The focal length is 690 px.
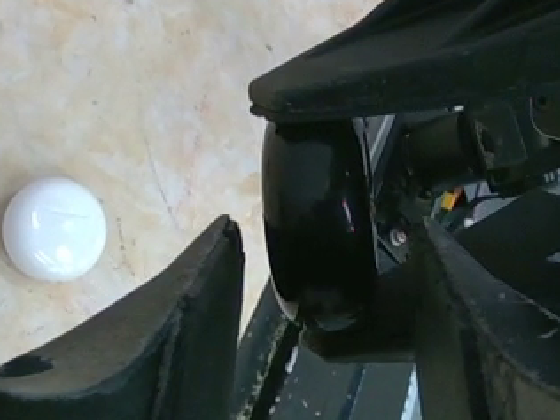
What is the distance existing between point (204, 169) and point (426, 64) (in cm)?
32.4

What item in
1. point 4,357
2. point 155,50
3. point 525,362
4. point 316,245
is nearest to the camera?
point 525,362

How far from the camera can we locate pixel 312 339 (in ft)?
0.481

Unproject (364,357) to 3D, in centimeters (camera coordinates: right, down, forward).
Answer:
(1.7, 3.0, 14.5)

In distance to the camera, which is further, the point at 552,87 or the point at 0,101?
the point at 0,101

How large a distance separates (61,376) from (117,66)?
0.344 m

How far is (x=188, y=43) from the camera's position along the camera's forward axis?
0.437 m

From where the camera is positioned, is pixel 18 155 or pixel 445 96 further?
pixel 18 155

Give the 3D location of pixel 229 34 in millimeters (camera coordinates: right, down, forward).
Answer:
(-34, -120, 466)

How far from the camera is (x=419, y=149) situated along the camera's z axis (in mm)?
562

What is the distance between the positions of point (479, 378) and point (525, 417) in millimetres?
16

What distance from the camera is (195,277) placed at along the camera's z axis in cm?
10.8

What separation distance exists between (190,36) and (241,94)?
0.172 ft

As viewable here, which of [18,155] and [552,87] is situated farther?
[18,155]

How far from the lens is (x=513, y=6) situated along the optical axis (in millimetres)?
123

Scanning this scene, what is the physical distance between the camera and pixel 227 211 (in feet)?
1.429

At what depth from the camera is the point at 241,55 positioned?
1.548ft

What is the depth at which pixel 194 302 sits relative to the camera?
0.100 metres

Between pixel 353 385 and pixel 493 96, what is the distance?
39.9cm

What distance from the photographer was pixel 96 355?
0.081 meters

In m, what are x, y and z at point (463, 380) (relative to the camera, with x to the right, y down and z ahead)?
(0.022, 0.020, 0.084)

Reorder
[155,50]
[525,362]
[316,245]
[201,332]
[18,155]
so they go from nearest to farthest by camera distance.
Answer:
[525,362], [201,332], [316,245], [18,155], [155,50]

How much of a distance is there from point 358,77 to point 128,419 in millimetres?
73
